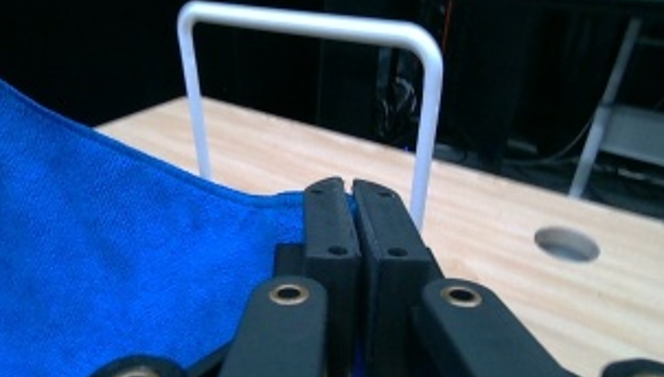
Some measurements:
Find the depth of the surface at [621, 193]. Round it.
177 cm from the camera.

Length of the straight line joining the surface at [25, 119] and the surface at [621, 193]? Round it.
Around 196 cm.

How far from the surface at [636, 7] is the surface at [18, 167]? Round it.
It's about 100 cm.

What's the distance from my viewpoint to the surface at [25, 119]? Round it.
The surface at [25, 119] sits about 21 cm away.

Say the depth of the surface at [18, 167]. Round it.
Maybe 21 cm.

